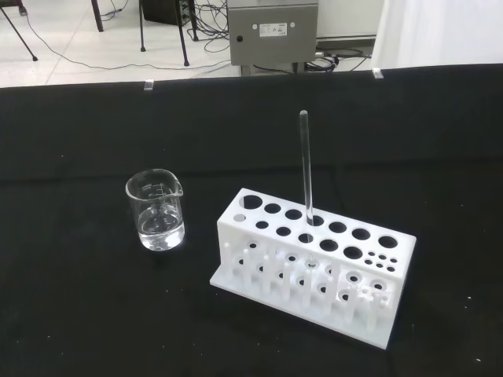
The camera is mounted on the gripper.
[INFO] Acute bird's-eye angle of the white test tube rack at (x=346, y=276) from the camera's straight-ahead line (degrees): 63
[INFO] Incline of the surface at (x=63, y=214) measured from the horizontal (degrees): 0
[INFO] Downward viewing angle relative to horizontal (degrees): 40
